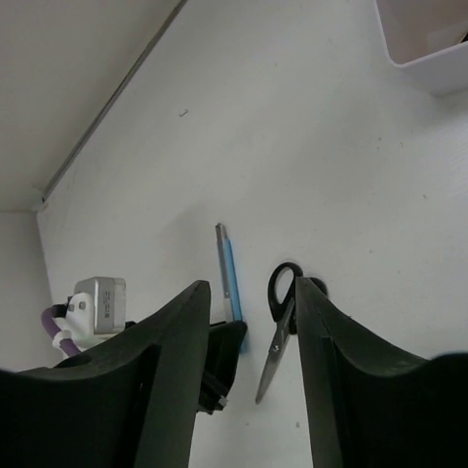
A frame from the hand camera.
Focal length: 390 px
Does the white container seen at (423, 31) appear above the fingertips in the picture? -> yes
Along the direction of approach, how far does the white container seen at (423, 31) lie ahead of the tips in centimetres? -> 20.1
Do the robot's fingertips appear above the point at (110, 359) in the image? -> yes
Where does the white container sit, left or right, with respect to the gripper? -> right
